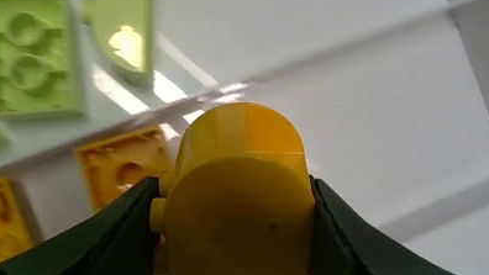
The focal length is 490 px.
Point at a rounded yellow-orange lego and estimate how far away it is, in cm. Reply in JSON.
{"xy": [236, 259], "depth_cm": 12.2}
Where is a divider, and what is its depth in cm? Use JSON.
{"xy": [353, 37], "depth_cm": 21.4}
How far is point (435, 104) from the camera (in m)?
0.220
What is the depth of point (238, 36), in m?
0.206
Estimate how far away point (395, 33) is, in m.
0.218
